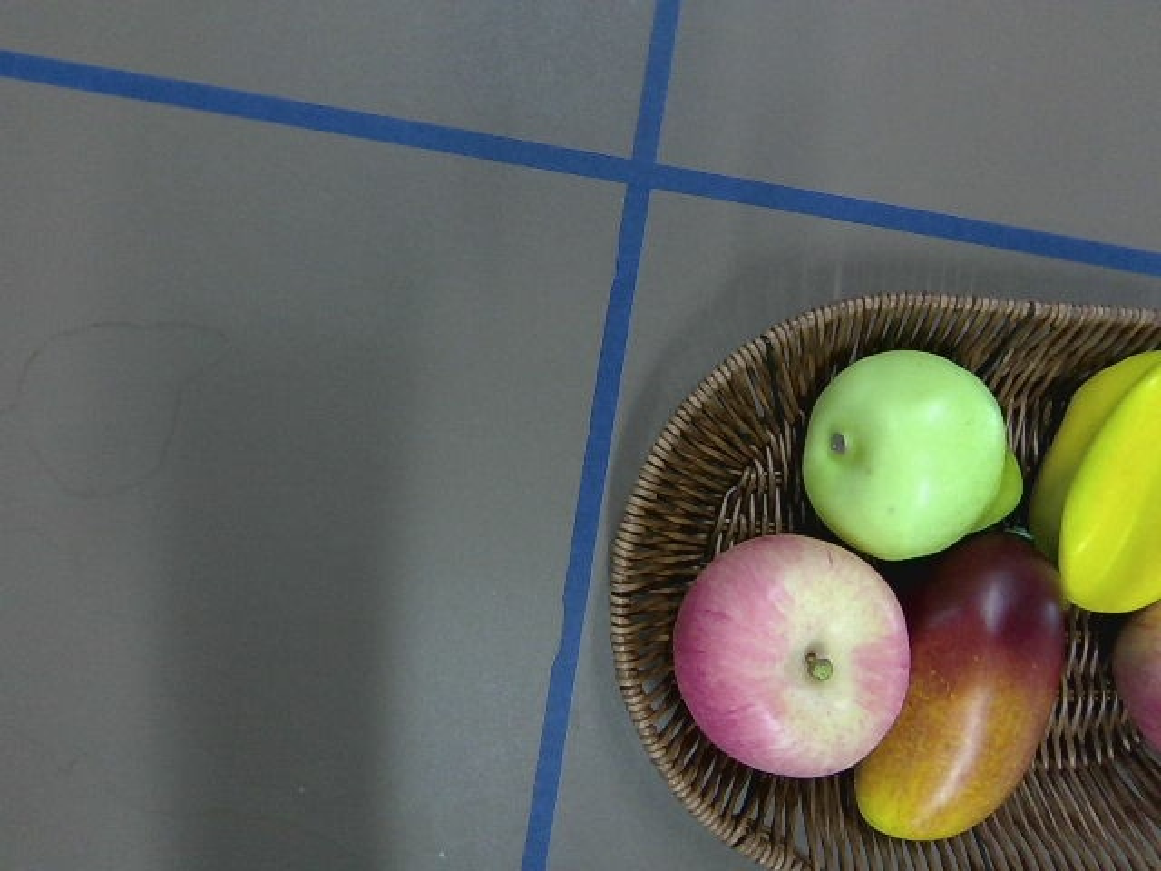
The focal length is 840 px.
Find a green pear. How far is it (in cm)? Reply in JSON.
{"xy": [906, 456], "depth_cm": 28.9}
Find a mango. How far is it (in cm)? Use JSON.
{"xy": [962, 690], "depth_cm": 29.7}
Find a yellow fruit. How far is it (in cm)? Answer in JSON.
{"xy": [1111, 479], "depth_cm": 30.1}
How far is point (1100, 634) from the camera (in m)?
0.350
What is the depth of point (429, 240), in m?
0.338
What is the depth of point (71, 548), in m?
0.332
